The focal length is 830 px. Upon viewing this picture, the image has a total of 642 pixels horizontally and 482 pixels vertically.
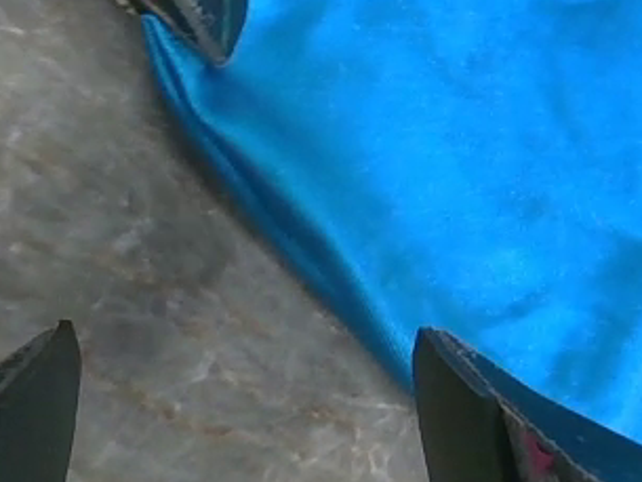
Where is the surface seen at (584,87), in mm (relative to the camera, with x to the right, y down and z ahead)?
(66, -39, 213)

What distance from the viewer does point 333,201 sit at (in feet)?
0.60

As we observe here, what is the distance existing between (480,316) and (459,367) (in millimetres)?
69

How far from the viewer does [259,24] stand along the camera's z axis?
0.18m

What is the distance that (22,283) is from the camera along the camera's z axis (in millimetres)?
155

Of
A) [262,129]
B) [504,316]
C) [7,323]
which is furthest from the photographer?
[504,316]

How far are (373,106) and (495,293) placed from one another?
0.170 feet

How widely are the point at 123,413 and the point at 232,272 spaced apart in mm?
38

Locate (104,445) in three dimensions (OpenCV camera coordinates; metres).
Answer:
(-0.044, 0.041, 0.164)

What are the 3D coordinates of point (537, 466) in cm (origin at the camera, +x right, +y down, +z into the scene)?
(2.3, 2.4, 9.0)

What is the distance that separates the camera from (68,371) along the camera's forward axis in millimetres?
141

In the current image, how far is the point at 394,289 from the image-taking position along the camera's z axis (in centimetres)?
18.6

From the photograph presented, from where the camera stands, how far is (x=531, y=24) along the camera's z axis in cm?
20.6

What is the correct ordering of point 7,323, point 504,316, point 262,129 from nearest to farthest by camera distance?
point 7,323 < point 262,129 < point 504,316

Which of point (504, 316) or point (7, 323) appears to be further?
point (504, 316)

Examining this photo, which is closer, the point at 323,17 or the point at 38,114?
the point at 38,114

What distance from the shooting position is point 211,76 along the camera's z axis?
170mm

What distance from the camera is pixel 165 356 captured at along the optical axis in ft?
0.56

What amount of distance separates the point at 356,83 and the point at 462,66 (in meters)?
0.03

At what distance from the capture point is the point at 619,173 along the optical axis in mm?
215
